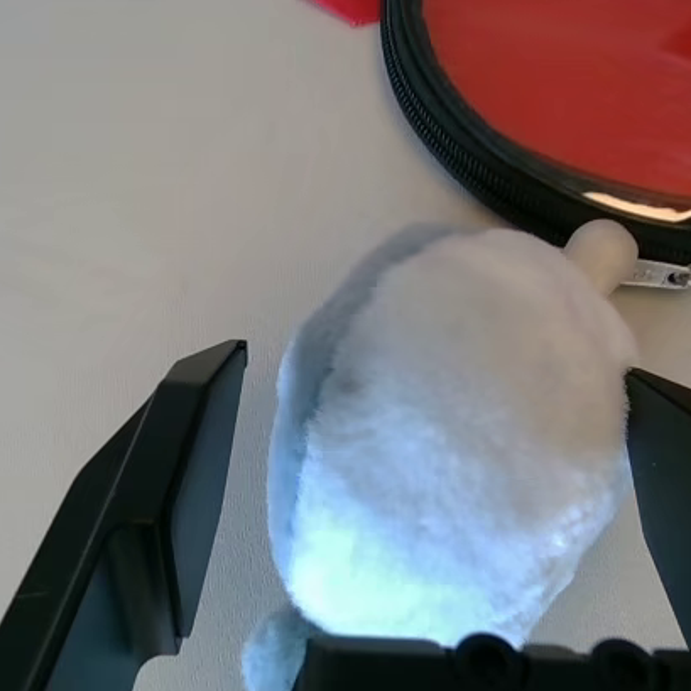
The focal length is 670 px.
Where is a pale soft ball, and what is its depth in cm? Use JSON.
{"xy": [451, 435], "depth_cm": 11.6}
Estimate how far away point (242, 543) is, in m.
0.172
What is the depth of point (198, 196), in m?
0.201
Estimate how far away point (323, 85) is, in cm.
20.7
